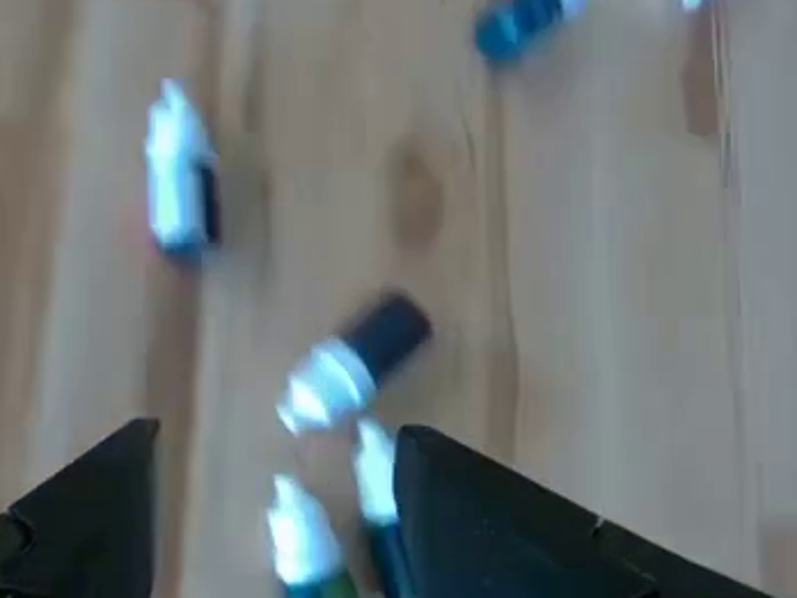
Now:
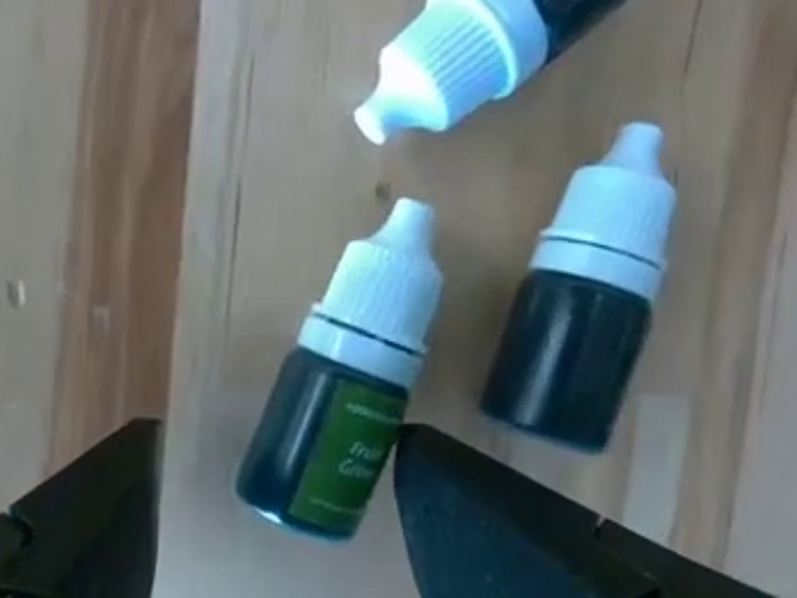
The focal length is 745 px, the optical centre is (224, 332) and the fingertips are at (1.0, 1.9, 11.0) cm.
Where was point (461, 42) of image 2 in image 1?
[329, 380]
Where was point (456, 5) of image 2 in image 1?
[324, 359]
